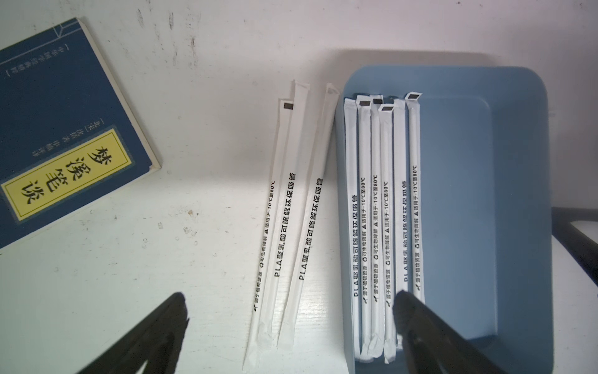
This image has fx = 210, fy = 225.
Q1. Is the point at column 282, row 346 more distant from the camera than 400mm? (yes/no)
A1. no

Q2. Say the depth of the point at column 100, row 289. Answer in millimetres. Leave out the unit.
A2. 179

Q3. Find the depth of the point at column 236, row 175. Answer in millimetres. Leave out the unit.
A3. 192

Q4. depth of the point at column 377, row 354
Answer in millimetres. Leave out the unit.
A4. 203

